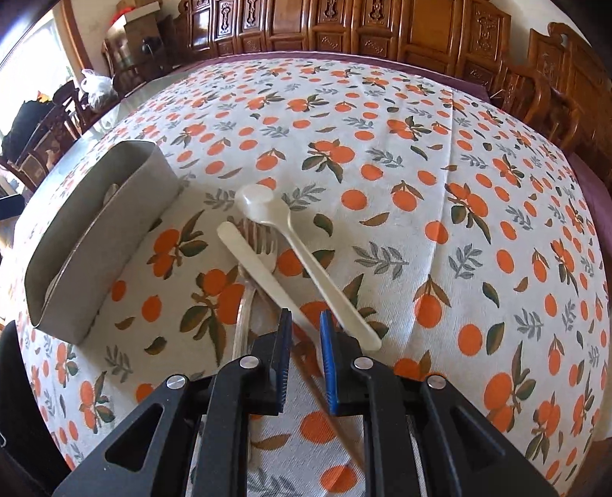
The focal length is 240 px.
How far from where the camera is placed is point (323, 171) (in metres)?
0.203

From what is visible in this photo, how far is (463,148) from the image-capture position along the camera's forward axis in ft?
0.716

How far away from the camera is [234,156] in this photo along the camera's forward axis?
0.228m

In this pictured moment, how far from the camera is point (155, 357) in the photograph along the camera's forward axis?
0.423 feet

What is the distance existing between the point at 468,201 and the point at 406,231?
3.12 inches

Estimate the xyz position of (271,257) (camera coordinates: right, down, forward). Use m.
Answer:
(-0.023, 0.006, 0.160)

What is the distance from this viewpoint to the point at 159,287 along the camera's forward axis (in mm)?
157

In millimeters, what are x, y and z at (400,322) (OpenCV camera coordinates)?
(58, 44, 132)

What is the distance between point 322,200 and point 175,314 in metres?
0.140

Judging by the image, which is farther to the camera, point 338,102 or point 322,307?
point 338,102

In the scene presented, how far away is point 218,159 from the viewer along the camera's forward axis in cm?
23.0

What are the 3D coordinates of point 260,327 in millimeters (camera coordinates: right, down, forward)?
(-27, 48, 137)

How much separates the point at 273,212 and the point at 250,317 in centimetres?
6.9

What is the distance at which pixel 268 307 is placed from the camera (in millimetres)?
143

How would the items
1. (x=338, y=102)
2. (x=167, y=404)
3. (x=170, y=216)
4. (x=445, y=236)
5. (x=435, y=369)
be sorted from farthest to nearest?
1. (x=338, y=102)
2. (x=170, y=216)
3. (x=445, y=236)
4. (x=435, y=369)
5. (x=167, y=404)

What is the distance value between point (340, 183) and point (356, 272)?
0.268 feet

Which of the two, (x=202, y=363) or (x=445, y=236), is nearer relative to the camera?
(x=202, y=363)

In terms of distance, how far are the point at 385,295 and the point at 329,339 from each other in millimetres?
64

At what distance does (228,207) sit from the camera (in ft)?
0.624

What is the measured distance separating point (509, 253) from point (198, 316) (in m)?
0.247

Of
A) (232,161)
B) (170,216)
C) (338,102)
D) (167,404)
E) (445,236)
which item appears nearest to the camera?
(167,404)

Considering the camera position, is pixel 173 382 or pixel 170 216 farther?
pixel 170 216

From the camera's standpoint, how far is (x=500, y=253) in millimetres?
148
